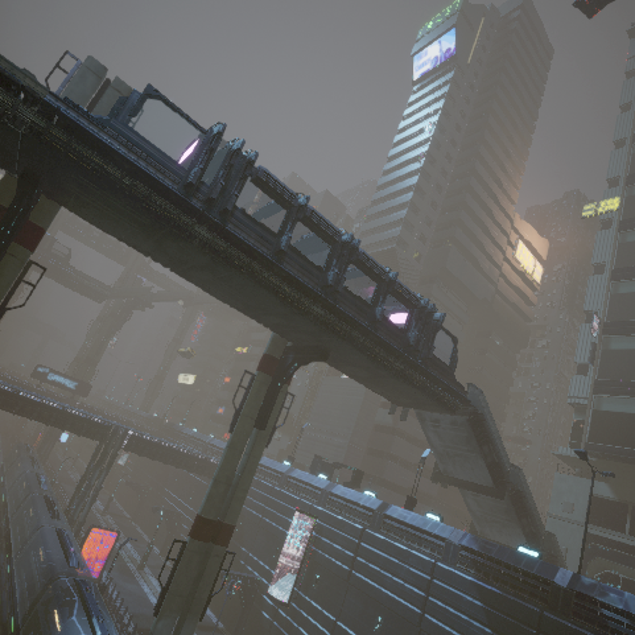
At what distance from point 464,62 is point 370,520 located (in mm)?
71562

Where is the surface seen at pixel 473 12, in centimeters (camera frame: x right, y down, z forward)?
(2555, -5017, 7336)

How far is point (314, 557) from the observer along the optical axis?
31.0m

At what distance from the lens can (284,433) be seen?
2462 inches

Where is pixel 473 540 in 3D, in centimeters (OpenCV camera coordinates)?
(910, 1313, 2448)

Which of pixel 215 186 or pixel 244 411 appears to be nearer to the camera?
pixel 215 186

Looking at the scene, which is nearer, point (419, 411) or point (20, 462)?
point (419, 411)

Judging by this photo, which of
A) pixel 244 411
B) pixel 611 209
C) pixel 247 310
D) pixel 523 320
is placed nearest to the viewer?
pixel 247 310

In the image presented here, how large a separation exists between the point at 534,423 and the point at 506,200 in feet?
135

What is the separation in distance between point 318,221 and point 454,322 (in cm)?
4625

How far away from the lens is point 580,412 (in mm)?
42217

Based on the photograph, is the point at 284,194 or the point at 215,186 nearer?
the point at 215,186

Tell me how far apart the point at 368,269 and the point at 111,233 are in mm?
11565

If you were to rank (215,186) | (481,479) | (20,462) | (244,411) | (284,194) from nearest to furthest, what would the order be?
(215,186) < (284,194) < (244,411) < (481,479) < (20,462)

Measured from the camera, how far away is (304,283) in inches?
703

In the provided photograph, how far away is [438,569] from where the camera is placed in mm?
24172

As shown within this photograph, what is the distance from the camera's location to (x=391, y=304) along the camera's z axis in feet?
83.9

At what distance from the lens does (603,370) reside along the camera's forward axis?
39579 mm

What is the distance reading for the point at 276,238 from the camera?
1765cm

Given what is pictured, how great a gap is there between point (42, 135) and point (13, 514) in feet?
115

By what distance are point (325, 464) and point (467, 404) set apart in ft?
59.6

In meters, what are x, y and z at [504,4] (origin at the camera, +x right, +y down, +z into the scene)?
(33.37, -55.80, 79.81)

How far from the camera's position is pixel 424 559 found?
82.3 ft
